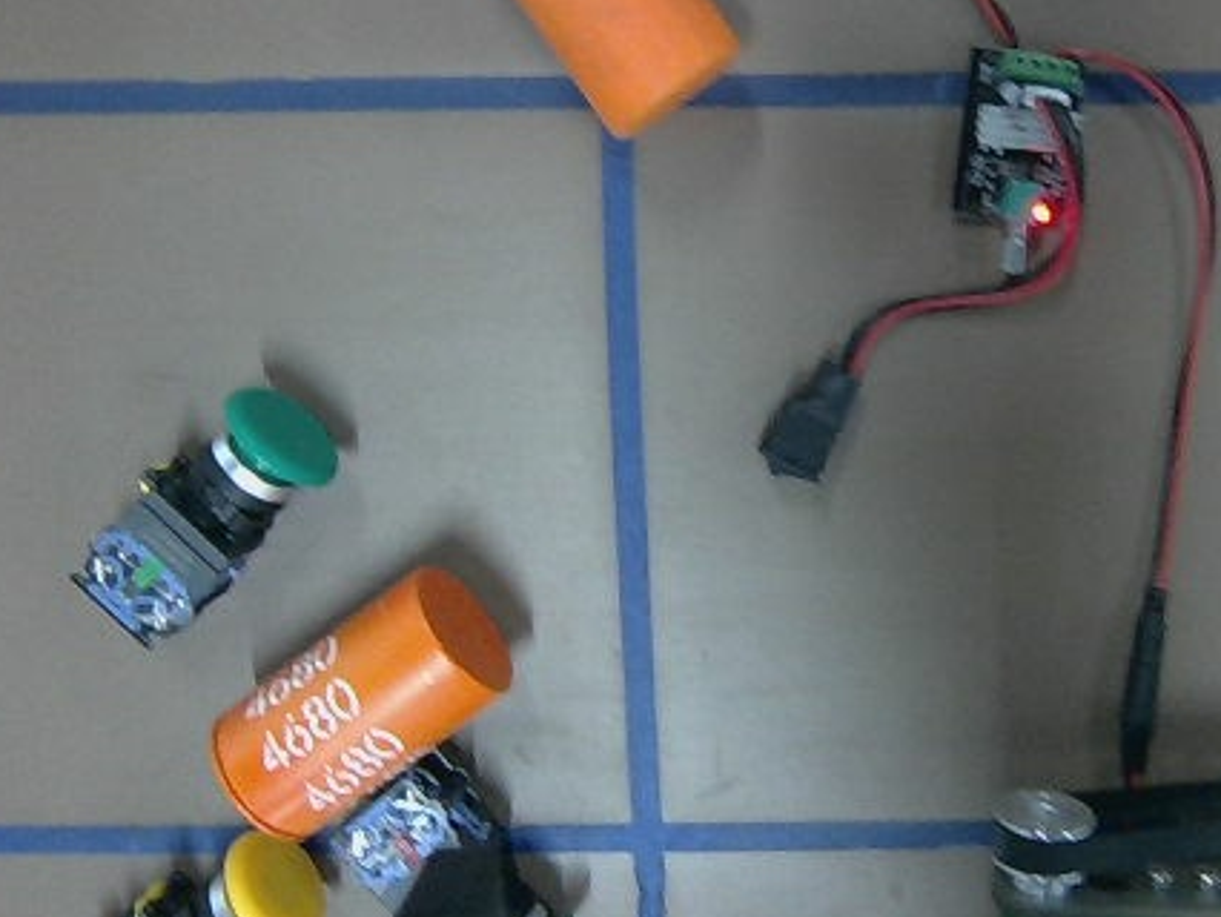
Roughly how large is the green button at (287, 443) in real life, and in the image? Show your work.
Actual size ≈ 3.6 cm
Endpoints: (228, 404), (333, 474)
Size in the image = √((333 − 228)² + (474 − 404)²) = 126 px
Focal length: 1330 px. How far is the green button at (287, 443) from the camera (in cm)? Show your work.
Depth = focal length × actual size ÷ size in the image = 1330 × 3.6 ÷ 126 = 38.0 cm
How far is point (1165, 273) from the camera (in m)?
0.418
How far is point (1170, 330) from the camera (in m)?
0.421
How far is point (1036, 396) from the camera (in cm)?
42.3
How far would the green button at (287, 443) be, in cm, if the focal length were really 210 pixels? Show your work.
Depth = focal length × actual size ÷ size in the image = 210 × 3.6 ÷ 126 = 6.0 cm
